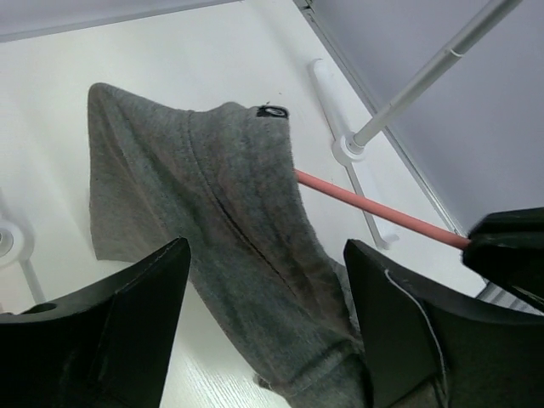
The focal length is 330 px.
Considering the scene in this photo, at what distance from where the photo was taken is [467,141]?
0.596 metres

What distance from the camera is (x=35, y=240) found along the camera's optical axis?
15.58 inches

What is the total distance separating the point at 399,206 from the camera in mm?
600

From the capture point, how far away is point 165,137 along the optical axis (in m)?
0.143

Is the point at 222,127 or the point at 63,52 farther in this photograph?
the point at 63,52

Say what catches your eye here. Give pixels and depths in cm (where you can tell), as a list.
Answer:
- pink hanger [374,208]
- shorts [221,212]: 14.8 cm

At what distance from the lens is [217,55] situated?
0.578m

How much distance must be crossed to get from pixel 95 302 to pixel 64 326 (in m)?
0.019

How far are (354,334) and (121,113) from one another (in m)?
0.146

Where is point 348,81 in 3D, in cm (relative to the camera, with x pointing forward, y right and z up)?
(67.4, 15.3, 25.7)

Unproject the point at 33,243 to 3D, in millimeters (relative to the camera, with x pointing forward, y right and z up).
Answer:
(394, -288, -44)

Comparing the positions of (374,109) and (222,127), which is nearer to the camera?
(222,127)

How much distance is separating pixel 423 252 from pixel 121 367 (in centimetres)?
58.8

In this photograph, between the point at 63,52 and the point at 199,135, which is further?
the point at 63,52

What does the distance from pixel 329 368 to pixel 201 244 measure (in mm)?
90

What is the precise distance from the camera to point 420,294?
0.281 ft

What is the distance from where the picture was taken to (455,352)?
64 mm

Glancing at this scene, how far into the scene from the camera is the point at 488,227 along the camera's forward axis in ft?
0.337
